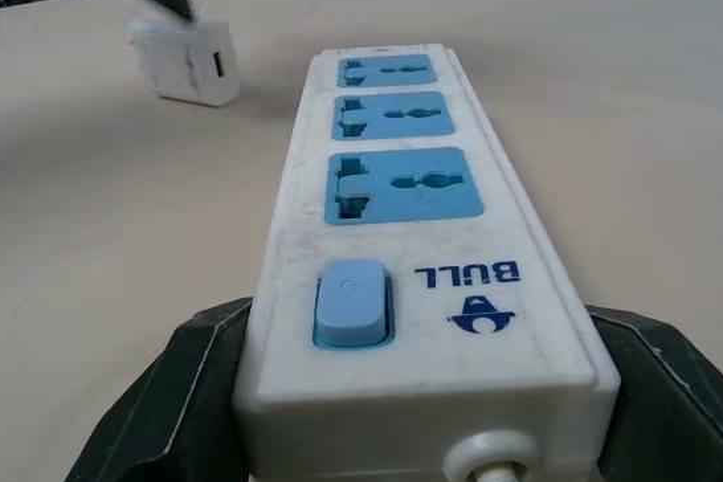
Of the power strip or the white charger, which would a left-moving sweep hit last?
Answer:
the white charger
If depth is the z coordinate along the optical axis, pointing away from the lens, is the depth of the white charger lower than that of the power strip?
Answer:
no
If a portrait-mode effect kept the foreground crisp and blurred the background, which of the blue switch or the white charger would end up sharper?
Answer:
the blue switch
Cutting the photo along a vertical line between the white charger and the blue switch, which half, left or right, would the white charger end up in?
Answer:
left
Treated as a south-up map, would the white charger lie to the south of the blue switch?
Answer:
yes
